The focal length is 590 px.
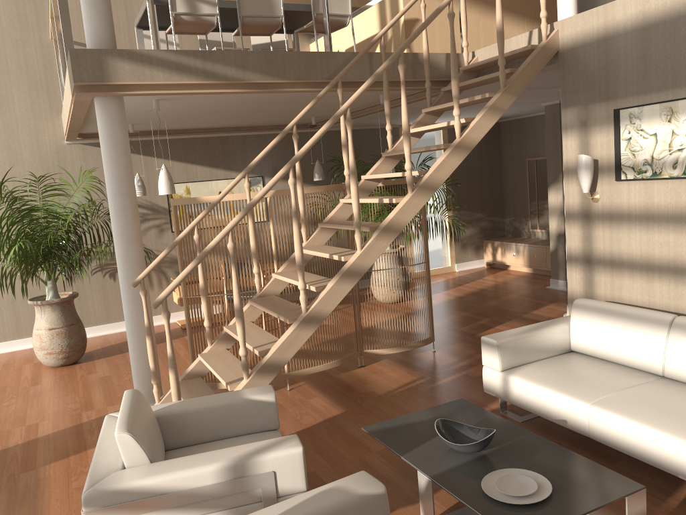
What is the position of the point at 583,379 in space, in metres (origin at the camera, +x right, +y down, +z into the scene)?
(1.42, 0.72, 3.50)

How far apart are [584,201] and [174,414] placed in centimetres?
322

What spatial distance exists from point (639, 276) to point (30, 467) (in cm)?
427

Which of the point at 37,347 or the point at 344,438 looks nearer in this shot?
the point at 344,438

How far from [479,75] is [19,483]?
4.68m

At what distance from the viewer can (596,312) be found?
3.88 metres

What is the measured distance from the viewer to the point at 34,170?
6.99 meters

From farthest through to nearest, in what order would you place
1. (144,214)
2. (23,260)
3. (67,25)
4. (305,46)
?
(305,46)
(144,214)
(23,260)
(67,25)

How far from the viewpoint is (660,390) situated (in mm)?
3239

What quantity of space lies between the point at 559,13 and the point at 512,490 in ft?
16.6

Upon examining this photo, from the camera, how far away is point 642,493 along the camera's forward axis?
8.21 ft

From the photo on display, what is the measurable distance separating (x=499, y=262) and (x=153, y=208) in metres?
5.36

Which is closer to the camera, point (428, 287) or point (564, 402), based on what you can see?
point (564, 402)

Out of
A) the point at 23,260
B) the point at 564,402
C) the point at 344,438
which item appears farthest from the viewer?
the point at 23,260

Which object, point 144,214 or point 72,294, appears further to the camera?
point 144,214

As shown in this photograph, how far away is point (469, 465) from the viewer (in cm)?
282

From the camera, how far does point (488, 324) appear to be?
639 centimetres

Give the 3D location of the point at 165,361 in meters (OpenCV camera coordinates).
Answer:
(-1.81, 1.06, 6.04)

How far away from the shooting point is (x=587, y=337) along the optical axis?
3919 millimetres

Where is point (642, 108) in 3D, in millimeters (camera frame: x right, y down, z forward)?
(1949, -971, 3871)

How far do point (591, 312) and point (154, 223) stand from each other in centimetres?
556

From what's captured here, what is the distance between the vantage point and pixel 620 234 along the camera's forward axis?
4.17 meters

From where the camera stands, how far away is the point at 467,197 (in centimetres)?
978
